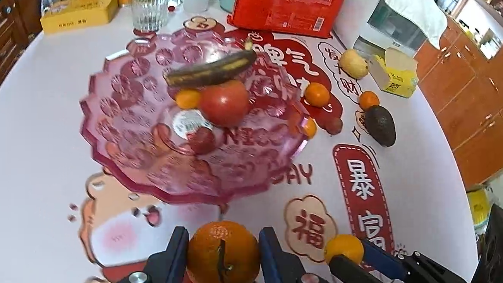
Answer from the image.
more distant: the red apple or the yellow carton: the yellow carton
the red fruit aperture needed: 34 millimeters
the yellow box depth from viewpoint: 371 millimeters
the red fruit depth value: 288 millimeters
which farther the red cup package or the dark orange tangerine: the red cup package
